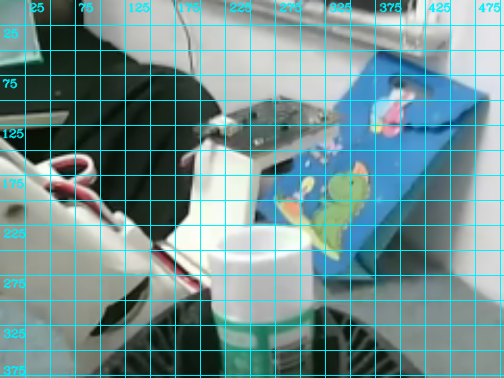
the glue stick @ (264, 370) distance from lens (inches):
4.3
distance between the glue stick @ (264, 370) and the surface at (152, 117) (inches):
35.2
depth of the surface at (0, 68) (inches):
61.9
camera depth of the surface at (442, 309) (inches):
23.8
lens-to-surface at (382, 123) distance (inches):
27.1
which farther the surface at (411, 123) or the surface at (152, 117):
surface at (152, 117)
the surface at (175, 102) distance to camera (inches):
38.0
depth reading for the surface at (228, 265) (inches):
4.1
